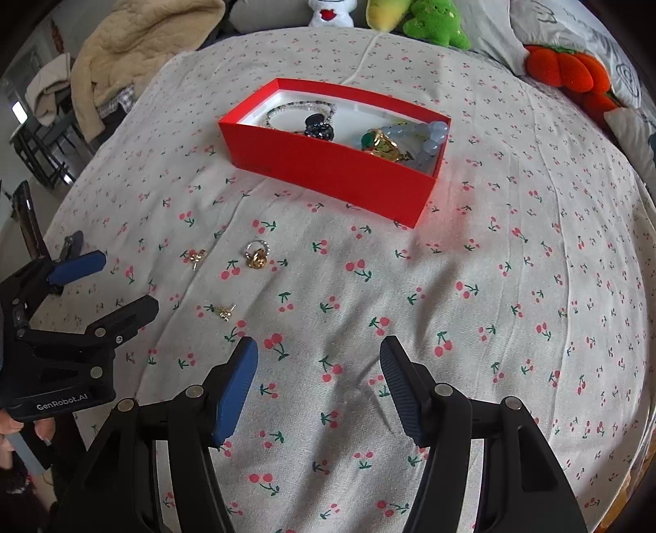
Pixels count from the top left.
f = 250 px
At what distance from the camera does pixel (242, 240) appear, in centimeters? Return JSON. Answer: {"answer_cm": 18.8}
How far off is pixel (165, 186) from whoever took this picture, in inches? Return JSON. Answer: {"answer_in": 8.7}
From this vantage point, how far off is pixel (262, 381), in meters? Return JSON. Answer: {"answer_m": 0.142}
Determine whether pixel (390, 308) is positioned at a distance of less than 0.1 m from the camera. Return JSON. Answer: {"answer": false}
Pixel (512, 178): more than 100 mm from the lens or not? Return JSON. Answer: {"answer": true}
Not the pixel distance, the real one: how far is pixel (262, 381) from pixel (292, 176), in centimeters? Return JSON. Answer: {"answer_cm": 16.1}
